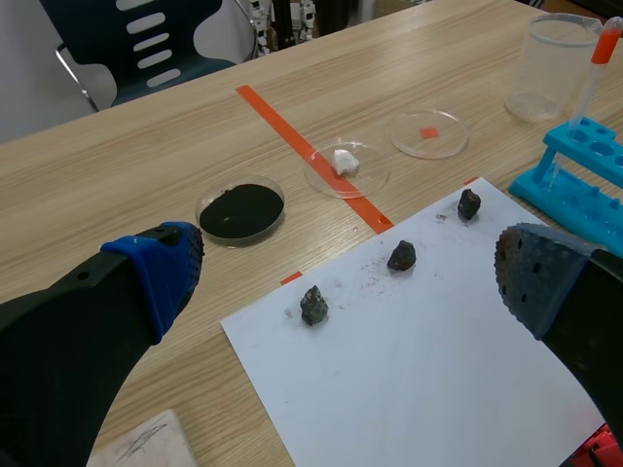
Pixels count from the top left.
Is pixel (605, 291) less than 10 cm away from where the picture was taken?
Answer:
yes
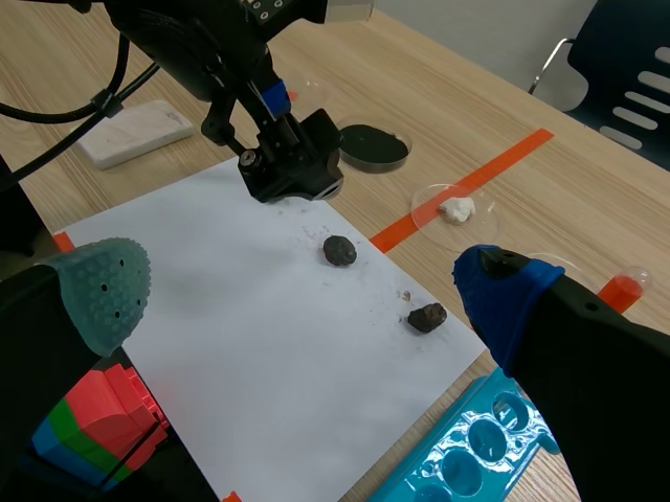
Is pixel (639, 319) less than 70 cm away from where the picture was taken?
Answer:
yes
